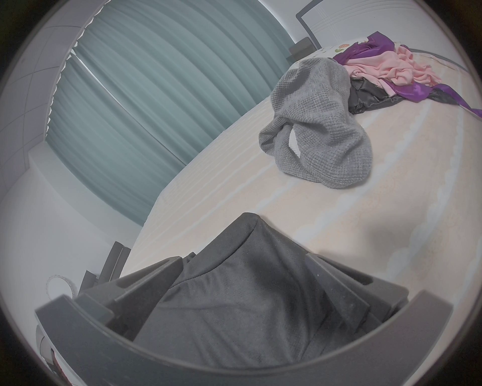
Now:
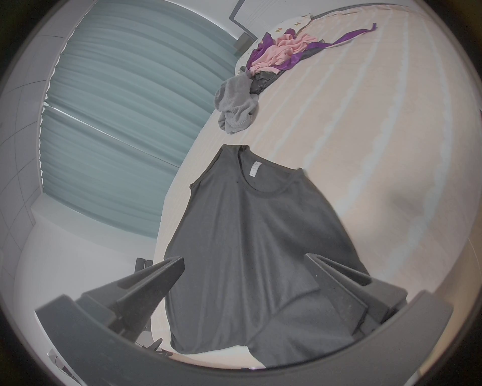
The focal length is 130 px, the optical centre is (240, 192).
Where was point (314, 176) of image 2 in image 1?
out of view
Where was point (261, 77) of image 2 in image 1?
[364, 88]
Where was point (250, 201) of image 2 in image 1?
out of view
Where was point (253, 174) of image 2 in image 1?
out of view
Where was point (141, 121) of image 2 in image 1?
[161, 99]
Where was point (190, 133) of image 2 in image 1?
[211, 130]
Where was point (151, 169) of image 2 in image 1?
[155, 156]
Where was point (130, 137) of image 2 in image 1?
[143, 114]
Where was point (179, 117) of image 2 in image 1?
[204, 107]
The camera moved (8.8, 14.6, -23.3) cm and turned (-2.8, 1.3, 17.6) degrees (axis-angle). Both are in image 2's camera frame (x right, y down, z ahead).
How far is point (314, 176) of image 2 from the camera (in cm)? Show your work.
In image 1: out of view, so can't triangulate
Estimated depth: about 15.7 cm
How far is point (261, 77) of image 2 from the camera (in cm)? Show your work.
In image 1: (364, 88)
Lens distortion: too large to triangulate
Estimated depth: about 36.4 cm
